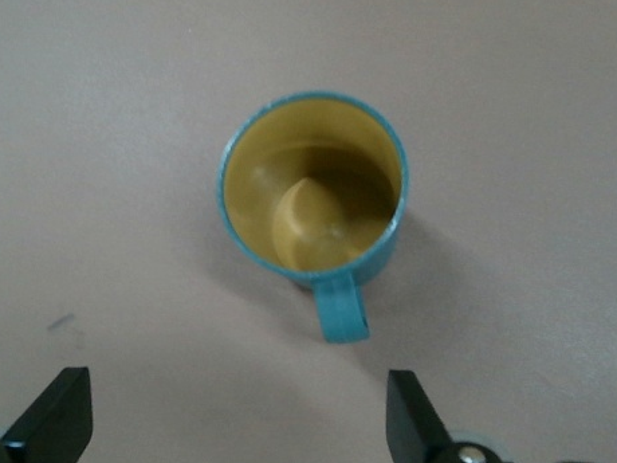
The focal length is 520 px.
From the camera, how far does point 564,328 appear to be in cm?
28.5

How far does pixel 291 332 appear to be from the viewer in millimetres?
305

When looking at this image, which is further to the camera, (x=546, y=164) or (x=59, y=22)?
(x=59, y=22)

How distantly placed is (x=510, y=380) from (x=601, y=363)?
0.150ft

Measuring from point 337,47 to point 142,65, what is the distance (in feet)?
0.46

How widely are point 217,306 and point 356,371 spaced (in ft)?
0.29

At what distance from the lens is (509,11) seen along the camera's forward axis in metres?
0.33

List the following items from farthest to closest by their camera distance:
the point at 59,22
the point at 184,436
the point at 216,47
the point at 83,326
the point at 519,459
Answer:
the point at 59,22 > the point at 216,47 > the point at 83,326 > the point at 184,436 > the point at 519,459

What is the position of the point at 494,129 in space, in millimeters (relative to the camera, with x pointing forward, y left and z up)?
(314, -110, 61)

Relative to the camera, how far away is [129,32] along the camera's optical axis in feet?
1.22

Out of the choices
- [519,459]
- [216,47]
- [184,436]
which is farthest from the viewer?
[216,47]

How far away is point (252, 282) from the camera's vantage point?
0.32 meters

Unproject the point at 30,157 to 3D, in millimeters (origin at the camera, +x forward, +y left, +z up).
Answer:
(359, 201, 53)

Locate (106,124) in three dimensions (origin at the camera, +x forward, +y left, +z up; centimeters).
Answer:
(35.5, 14.3, 7.6)

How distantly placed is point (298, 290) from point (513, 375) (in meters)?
0.12

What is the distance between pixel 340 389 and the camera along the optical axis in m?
0.29

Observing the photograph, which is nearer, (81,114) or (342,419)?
(342,419)

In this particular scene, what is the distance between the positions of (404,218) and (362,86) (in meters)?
0.09

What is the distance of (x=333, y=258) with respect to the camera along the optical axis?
310mm

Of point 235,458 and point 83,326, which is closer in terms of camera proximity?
point 235,458

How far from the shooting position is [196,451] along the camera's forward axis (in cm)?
29.7

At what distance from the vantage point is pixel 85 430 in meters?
0.15

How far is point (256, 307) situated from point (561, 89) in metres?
0.22
